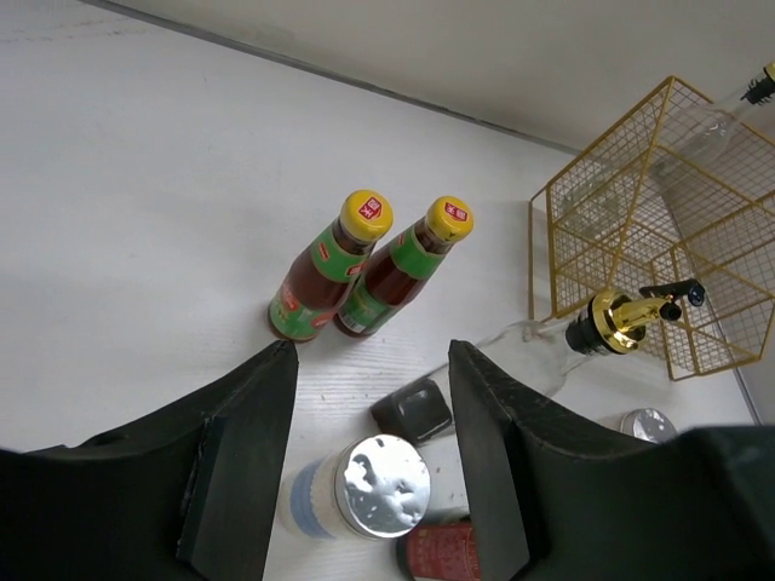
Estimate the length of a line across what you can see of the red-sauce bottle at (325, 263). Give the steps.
Actual span ≈ 4.2 cm
Opposite edges: (305, 250), (353, 280)
Apparent span = √((353 − 305)² + (280 − 250)²) = 57 px
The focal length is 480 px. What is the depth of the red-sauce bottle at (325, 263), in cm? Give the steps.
Depth = focal length × actual span ÷ apparent span = 480 × 4.2 ÷ 57 = 35.4 cm
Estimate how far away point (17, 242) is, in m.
0.374
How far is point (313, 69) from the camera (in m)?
0.612
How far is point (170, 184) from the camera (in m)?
0.453
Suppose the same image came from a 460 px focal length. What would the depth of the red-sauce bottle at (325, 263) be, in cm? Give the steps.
Depth = focal length × actual span ÷ apparent span = 460 × 4.2 ÷ 57 = 33.9 cm
